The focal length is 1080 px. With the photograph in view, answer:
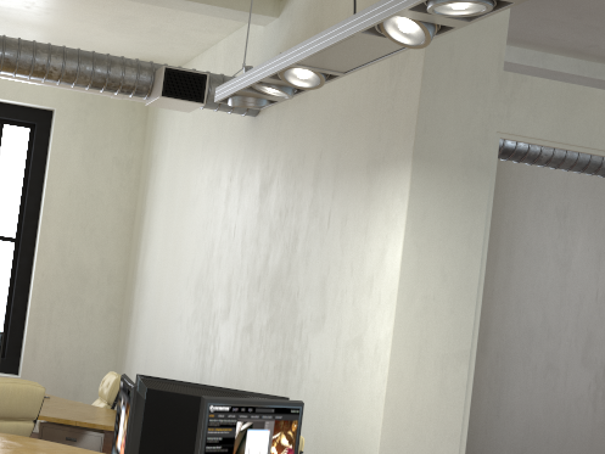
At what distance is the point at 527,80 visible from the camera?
7279 mm

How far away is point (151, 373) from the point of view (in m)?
11.6

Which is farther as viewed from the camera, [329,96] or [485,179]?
[329,96]

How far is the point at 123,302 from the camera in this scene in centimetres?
1319

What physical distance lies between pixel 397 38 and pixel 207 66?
688 cm

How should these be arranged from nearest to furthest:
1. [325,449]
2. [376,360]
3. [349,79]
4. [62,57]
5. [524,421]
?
[376,360] < [325,449] < [349,79] < [62,57] < [524,421]

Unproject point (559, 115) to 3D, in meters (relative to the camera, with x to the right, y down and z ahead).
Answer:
(1.59, -0.71, 7.36)

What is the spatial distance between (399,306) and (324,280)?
108 cm

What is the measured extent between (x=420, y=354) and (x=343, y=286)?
87cm

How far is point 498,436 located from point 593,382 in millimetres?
1820

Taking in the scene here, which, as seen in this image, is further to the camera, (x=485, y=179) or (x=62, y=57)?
(x=62, y=57)

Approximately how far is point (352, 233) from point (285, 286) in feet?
3.71

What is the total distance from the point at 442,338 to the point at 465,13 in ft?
10.1

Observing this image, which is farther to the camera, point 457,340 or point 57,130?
point 57,130

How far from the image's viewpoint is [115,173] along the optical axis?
13223mm

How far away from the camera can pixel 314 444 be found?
24.9ft

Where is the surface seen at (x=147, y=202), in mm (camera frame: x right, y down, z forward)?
(-1830, -295, 12796)

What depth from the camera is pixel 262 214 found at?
9.20 m

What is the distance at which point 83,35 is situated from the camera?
11278 mm

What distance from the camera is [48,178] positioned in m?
12.9

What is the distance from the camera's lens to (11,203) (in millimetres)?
20622

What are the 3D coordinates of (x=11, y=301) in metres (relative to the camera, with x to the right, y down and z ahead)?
(-3.56, 0.91, 12.95)

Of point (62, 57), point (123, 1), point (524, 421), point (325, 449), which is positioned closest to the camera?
point (325, 449)
